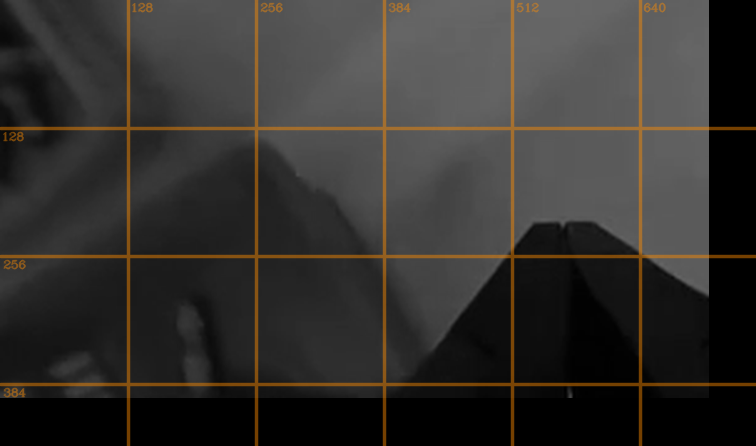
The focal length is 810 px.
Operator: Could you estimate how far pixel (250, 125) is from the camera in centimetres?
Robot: Roughly 25.7 centimeters.
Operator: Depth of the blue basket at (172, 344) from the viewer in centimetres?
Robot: Roughly 26.6 centimeters.
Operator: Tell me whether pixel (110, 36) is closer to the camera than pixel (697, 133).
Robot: No.
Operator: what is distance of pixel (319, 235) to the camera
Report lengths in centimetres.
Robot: Roughly 20.2 centimeters.
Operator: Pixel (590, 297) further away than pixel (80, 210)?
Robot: No.
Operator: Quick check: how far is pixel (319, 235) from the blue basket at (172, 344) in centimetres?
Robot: Roughly 8.6 centimeters.
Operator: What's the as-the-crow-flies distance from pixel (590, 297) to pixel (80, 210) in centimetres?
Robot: Roughly 22.2 centimeters.
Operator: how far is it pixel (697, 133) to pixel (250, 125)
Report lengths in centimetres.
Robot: Roughly 13.6 centimeters.
